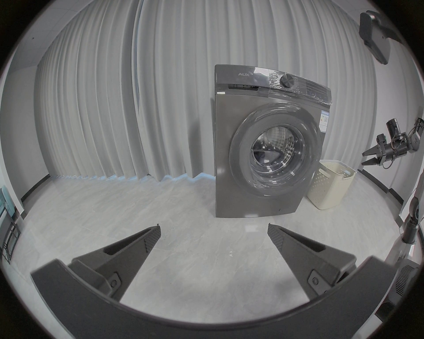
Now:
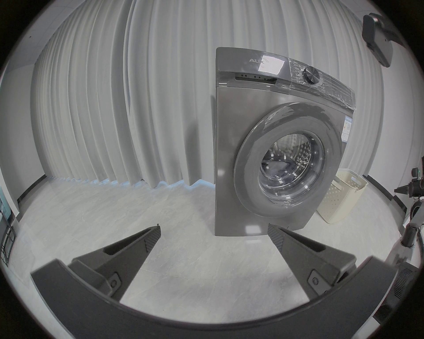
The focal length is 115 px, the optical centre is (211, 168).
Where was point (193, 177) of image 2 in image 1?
[196, 169]
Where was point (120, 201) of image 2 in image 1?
[129, 193]
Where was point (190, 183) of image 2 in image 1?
[193, 176]
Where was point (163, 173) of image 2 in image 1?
[169, 167]
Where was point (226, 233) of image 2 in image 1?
[226, 215]
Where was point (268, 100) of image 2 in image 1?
[253, 103]
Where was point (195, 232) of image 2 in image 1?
[198, 216]
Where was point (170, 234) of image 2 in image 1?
[177, 217]
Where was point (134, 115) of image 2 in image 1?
[144, 115]
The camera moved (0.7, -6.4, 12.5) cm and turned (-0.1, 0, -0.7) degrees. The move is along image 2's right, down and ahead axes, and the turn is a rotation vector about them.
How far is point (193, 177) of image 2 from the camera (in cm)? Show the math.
In image 1: (196, 169)
Lens distortion: small
Without the rotation = (196, 169) rotated by (0.1, 0, 0.7) degrees = (196, 169)
Shift in y = 169 - 177 = -8 px, too small to triangulate
Depth by eye ~ 103.8 cm
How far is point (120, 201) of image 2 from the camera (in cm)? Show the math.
In image 1: (129, 193)
Lens distortion: too large to triangulate
Depth by eye ~ 84.4 cm
